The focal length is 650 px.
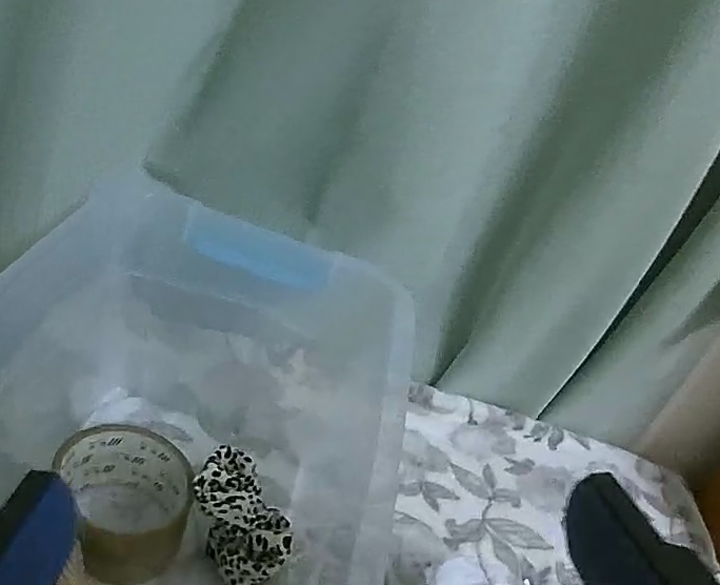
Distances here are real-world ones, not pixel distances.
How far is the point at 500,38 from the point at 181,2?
0.701 ft

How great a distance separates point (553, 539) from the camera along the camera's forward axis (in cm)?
47.6

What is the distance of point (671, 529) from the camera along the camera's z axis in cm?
52.6

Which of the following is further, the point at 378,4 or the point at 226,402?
the point at 226,402

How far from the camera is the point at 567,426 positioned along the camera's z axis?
589 millimetres

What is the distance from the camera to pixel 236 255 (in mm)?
405

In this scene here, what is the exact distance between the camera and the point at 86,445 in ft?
1.127

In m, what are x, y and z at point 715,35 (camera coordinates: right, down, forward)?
(0.239, -0.169, 0.357)

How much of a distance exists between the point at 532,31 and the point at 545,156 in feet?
0.330

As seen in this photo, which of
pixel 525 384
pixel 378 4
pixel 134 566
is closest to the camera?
pixel 134 566

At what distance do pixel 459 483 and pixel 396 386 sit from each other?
222 millimetres

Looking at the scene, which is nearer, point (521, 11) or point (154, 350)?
point (521, 11)

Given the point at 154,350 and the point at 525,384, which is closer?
the point at 154,350

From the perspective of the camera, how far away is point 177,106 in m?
0.440

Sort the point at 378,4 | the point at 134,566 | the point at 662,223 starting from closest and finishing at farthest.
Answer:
the point at 134,566 → the point at 378,4 → the point at 662,223

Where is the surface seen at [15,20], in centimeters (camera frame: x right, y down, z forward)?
(-21.6, -17.5, 34.0)

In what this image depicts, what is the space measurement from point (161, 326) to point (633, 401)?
0.431 m

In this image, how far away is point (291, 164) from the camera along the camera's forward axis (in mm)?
460

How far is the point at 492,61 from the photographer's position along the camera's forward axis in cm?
41.4

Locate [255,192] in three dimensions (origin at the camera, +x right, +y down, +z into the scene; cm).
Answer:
(-7.9, -7.6, 47.9)

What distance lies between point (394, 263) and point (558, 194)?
0.138m

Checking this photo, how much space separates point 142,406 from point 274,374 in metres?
0.104

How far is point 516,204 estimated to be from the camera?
49.4cm
